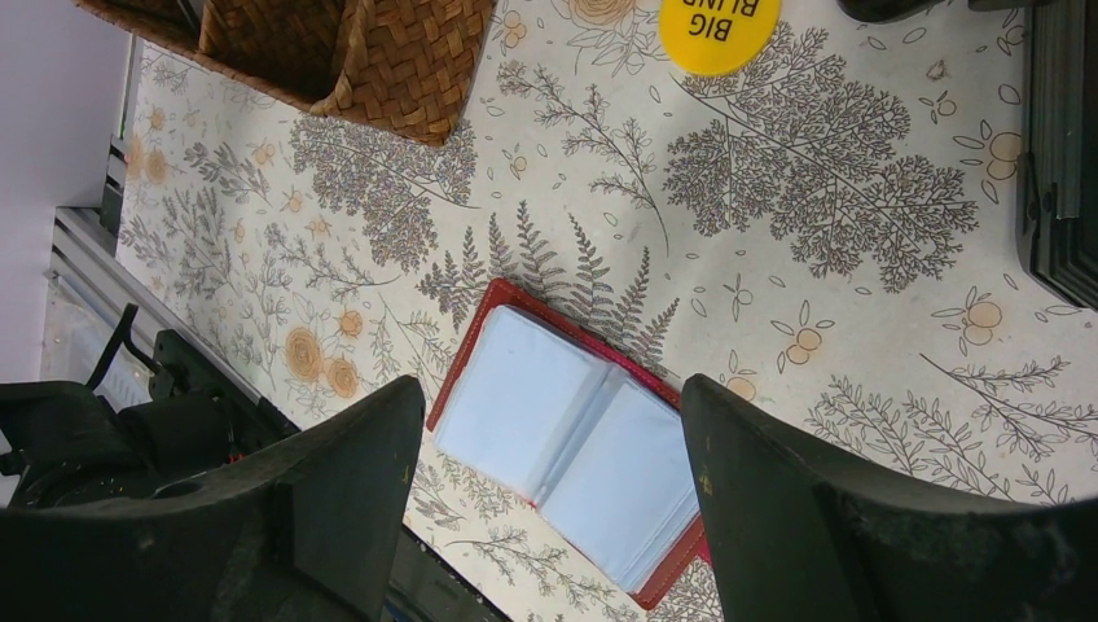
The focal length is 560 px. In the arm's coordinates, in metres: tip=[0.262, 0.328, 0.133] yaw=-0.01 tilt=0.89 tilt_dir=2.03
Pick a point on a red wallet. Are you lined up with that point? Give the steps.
Red wallet: at (505, 292)
Spot straight below the gripper: (688, 329)
Offset right in the picture ≈ -0.097 m
Offset up in the picture ≈ 0.015 m
Picture right, in the arm's axes = (cos(yaw), sin(yaw)) = (cos(-0.01), sin(-0.01)) = (1.000, -0.010)
Picture up, in the arm's axes = (-sin(yaw), cos(yaw)) = (0.010, 1.000)
Move = offset right × picture right + offset up × picture up = -0.097 × (1.000, -0.010) + 0.015 × (0.010, 1.000) = (-0.097, 0.016) m
Target = tip + move = (0.262, 0.328) + (-0.097, 0.016) = (0.165, 0.344) m
Distance to move = √((-0.097)² + 0.016²) = 0.098 m
Lined up (within 0.02 m)? 0.098 ≥ 0.02, so no
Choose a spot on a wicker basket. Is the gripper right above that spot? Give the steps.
Wicker basket: at (368, 61)
Spot straight below the gripper: (688, 329)
Offset right in the picture ≈ -0.118 m
Offset up in the picture ≈ 0.118 m
Picture right, in the arm's axes = (cos(yaw), sin(yaw)) = (cos(-0.01), sin(-0.01)) = (1.000, -0.010)
Picture up, in the arm's axes = (-sin(yaw), cos(yaw)) = (0.010, 1.000)
Move = offset right × picture right + offset up × picture up = -0.118 × (1.000, -0.010) + 0.118 × (0.010, 1.000) = (-0.117, 0.119) m
Target = tip + move = (0.262, 0.328) + (-0.117, 0.119) = (0.145, 0.447) m
Distance to move = √((-0.117)² + 0.119²) = 0.167 m
Lined up (within 0.02 m)? 0.167 ≥ 0.02, so no
